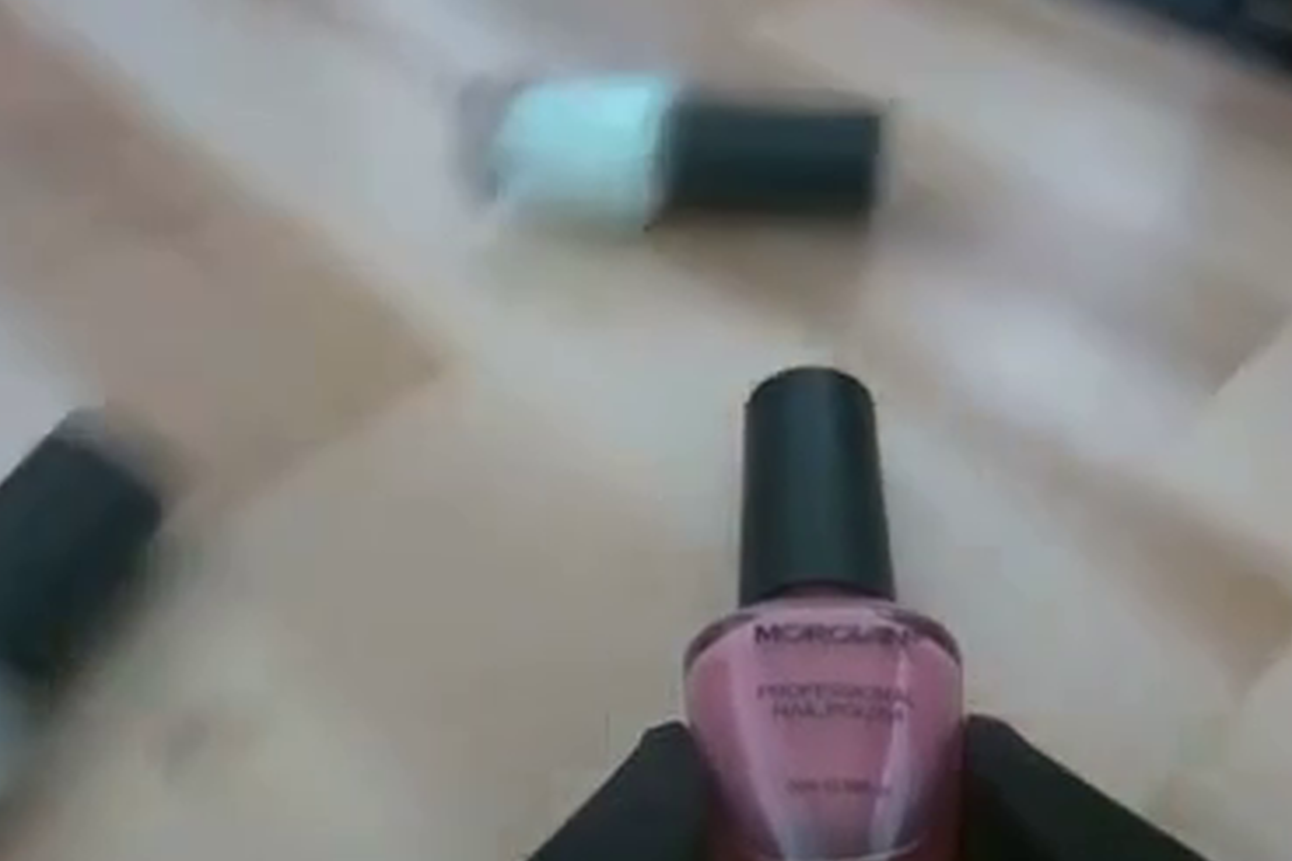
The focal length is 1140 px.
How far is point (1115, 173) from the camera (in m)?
0.17
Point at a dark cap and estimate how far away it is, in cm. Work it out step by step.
Pixel: (765, 159)
Edge pixels: (667, 153), (881, 159)
Size in pixels = √((881 − 667)² + (159 − 153)²) = 214 px
True size ≈ 3.0 cm
Distance from the camera = focal length × true size ÷ size in pixels = 1140 × 3.0 ÷ 214 = 16.0 cm
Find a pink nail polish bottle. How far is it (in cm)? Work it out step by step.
Pixel: (817, 670)
Edge pixels: (688, 673), (961, 673)
Size in pixels = 961 − 688 = 273 px
True size ≈ 2.4 cm
Distance from the camera = focal length × true size ÷ size in pixels = 1140 × 2.4 ÷ 273 = 10.0 cm
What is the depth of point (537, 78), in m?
0.19
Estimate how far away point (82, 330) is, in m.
0.15
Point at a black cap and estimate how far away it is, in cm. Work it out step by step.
Pixel: (810, 530)
Edge pixels: (745, 487), (881, 481)
Size in pixels = √((881 − 745)² + (487 − 481)²) = 136 px
True size ≈ 1.4 cm
Distance from the camera = focal length × true size ÷ size in pixels = 1140 × 1.4 ÷ 136 = 11.7 cm
